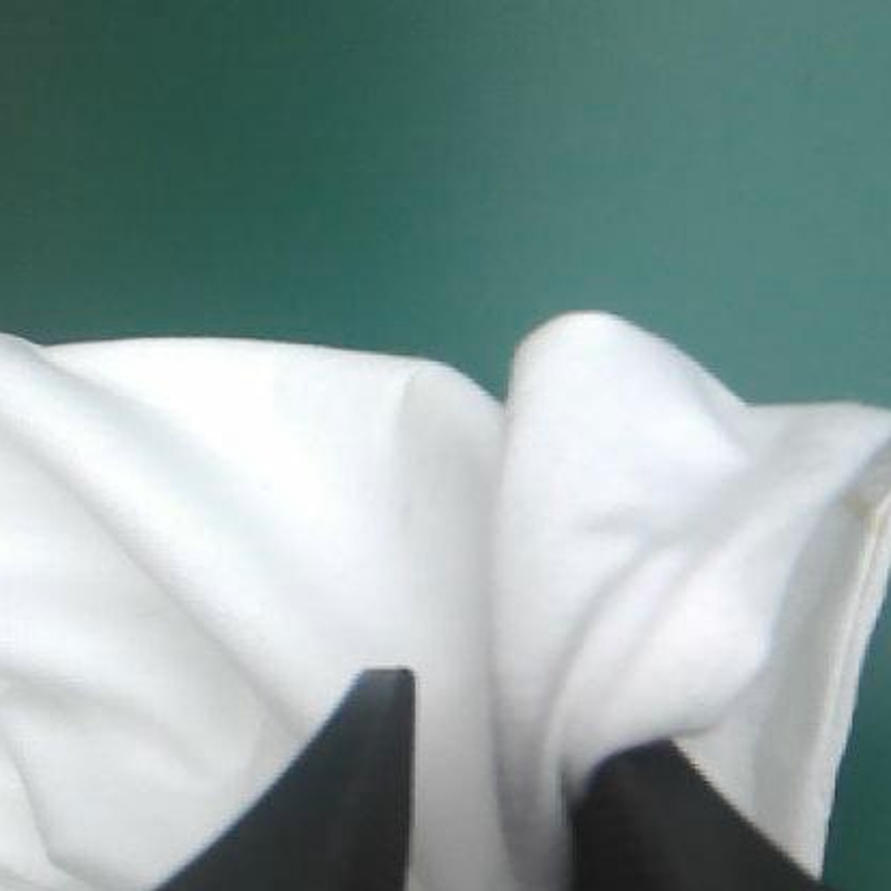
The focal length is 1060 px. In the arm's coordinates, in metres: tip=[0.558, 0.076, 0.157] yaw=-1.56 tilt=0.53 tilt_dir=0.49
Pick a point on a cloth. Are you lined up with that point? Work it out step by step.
Cloth: pixel (100, 571)
Spot straight below the gripper: (585, 689)
Gap right in the image ≈ -0.086 m
Gap up in the image ≈ 0.019 m
Image right, in the arm's axes = (cos(yaw), sin(yaw)) = (cos(-1.56), sin(-1.56)) = (0.011, -1.000)
Image up, in the arm's axes = (-sin(yaw), cos(yaw)) = (1.000, 0.011)
Move = gap right × image right + gap up × image up = -0.086 × (0.011, -1.000) + 0.019 × (1.000, 0.011) = (0.018, 0.086) m
New position = tip + move = (0.558, 0.076) + (0.018, 0.086) = (0.576, 0.162) m
Length of the move = √(0.018² + 0.086²) = 0.088 m
Lined up (within 0.02 m)? 0.088 ≥ 0.02, so no
